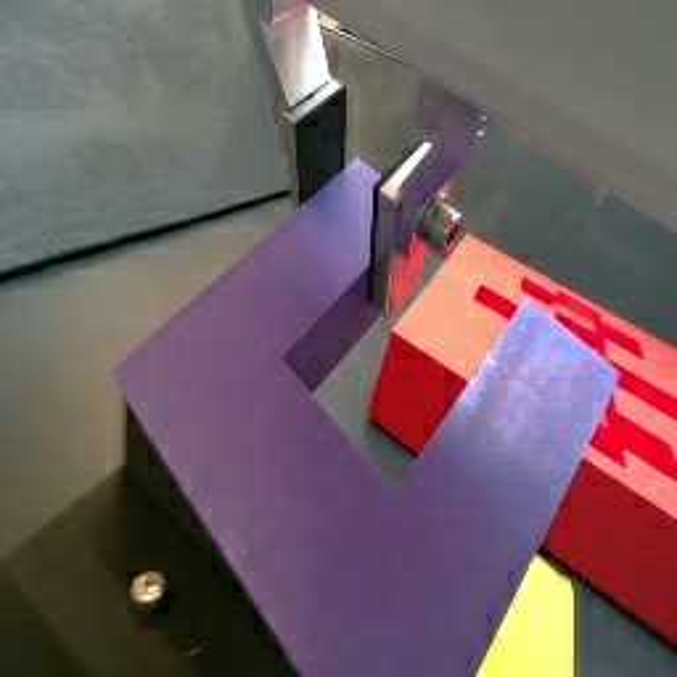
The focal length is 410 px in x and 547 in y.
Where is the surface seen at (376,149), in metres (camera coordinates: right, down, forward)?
(0.059, -0.182, 0.529)

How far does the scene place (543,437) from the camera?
0.492 feet

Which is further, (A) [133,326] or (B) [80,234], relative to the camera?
(B) [80,234]

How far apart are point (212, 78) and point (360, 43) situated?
0.636 ft

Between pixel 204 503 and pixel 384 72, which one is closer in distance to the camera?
pixel 204 503

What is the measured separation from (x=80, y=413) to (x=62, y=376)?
0.084 ft

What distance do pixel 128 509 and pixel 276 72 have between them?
0.503 ft

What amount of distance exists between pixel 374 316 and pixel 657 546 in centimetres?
16.7

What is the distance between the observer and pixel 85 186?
1.008 ft

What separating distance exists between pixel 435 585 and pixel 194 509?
80 millimetres

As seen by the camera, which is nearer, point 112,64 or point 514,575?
point 514,575

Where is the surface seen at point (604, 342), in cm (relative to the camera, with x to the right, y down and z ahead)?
(22.6, 0.3, 33.9)

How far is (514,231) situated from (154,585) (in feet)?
1.522

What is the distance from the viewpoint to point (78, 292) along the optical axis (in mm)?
273

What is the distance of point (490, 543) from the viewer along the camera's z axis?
13.3 cm

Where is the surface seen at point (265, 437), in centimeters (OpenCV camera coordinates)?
(-2.4, 2.7, 14.9)

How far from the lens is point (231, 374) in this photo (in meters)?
0.161

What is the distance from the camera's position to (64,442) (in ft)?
0.642

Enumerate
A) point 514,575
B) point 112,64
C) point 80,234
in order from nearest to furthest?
point 514,575, point 80,234, point 112,64

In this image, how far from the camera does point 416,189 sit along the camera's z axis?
0.163 m

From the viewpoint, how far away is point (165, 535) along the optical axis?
0.564 feet

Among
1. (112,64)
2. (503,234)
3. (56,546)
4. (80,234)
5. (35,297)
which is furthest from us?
(503,234)

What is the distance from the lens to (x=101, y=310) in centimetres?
26.8
